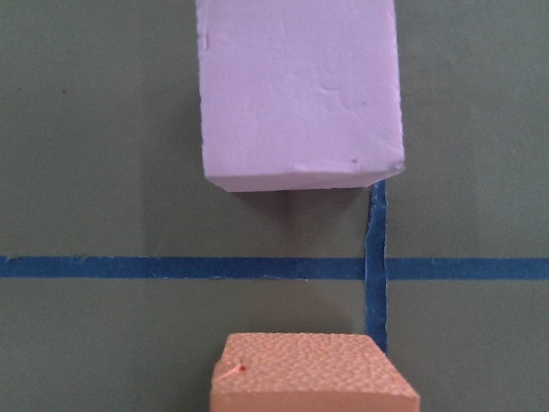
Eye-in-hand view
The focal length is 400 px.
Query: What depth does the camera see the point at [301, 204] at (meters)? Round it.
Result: I'd say 0.18 metres.
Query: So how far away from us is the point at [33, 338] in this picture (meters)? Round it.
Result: 0.18 metres.
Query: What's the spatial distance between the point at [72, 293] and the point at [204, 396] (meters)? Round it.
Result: Roughly 0.08 metres in a straight line.
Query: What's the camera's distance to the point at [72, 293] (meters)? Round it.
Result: Roughly 0.18 metres from the viewpoint.
